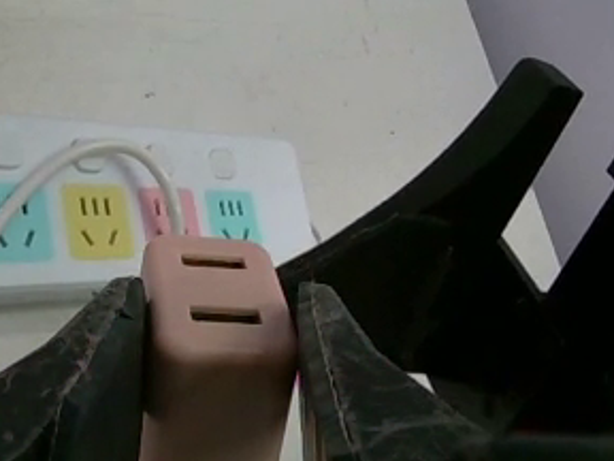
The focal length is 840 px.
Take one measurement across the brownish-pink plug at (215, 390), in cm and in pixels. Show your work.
Actual size ≈ 1.6 cm
Edge pixels: (146, 388), (291, 393)
Size in the image = √((291 - 146)² + (393 - 388)²) = 145 px
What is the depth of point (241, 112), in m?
0.508
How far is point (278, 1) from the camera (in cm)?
56.6
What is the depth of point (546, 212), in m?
0.787
